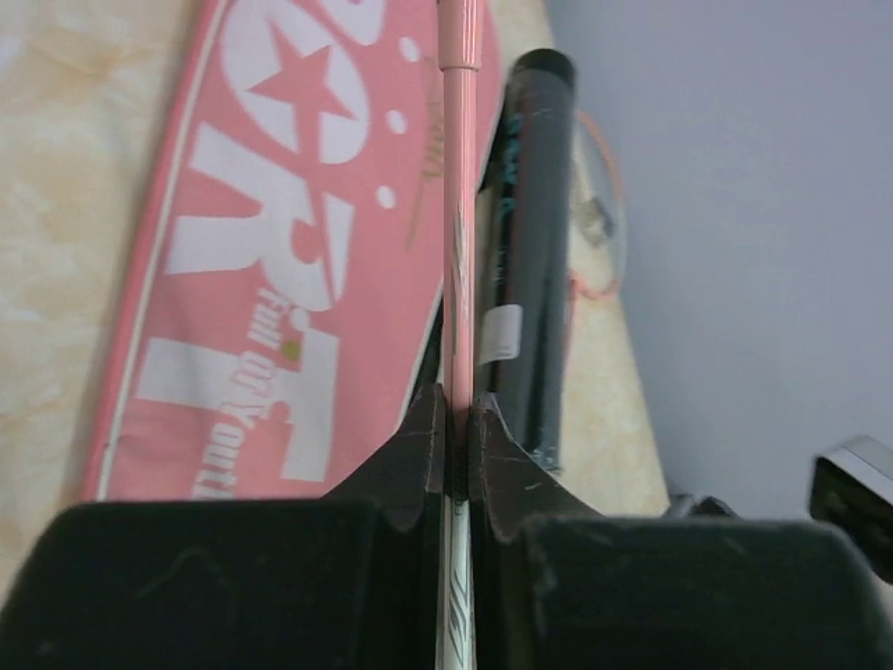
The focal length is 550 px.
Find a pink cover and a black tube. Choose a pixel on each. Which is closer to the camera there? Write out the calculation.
Pink cover: at (283, 289), depth ≈ 29.5 cm
Black tube: at (525, 286), depth ≈ 41.7 cm
Comparison: 29.5 < 41.7
Closer to the camera: pink cover
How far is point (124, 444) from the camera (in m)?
0.23
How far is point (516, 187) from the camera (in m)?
0.46
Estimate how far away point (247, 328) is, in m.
0.27
